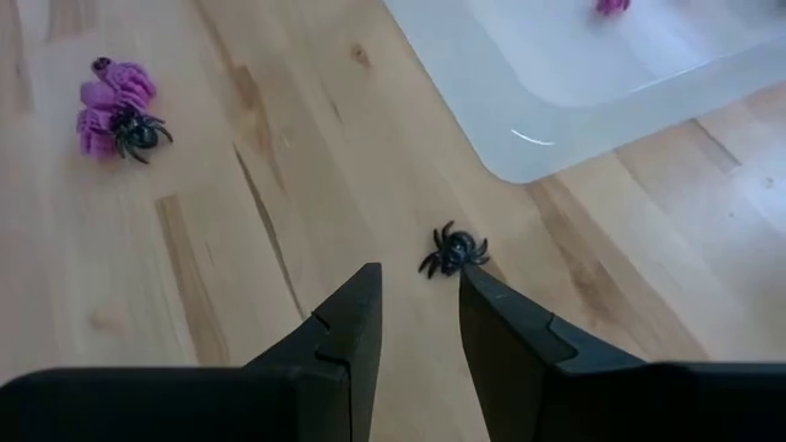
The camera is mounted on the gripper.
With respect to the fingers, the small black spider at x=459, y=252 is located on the right.
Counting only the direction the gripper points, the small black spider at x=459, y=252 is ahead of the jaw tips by 2.6in.
